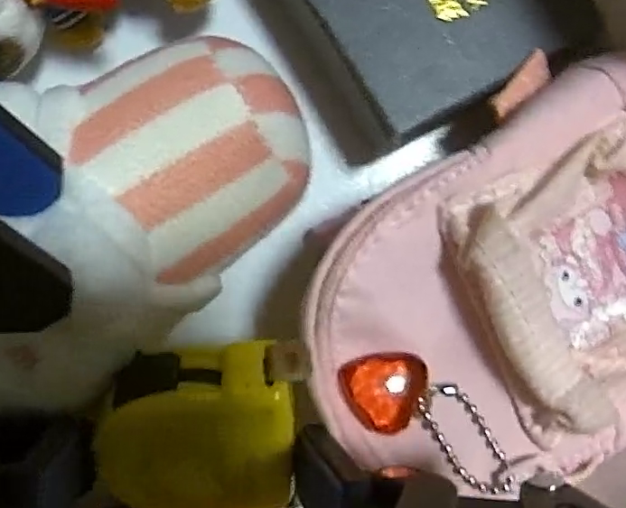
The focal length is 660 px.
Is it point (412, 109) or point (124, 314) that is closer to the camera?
point (124, 314)

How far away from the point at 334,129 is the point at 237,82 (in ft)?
0.17

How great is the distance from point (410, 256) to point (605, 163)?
54mm

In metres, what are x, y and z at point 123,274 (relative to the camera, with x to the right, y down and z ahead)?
(-0.042, 0.005, 0.145)

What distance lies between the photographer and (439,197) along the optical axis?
15.7 centimetres

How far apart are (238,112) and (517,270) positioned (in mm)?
73

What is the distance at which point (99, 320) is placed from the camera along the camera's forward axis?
0.15m

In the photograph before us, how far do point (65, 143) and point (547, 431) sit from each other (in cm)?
13.5

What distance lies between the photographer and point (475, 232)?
152 millimetres

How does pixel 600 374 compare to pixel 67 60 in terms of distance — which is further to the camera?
pixel 67 60

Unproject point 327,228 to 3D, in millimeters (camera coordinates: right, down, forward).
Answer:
(4, -7, 201)

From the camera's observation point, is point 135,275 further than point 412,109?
No

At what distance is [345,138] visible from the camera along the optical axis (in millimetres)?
202

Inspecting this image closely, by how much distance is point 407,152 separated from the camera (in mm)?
203

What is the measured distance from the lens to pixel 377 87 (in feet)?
0.56

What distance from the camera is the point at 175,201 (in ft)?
0.49

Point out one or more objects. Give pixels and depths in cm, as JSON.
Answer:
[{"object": "yellow tape measure", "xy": [194, 439], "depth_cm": 14.0}]

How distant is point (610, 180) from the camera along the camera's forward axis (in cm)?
15.3
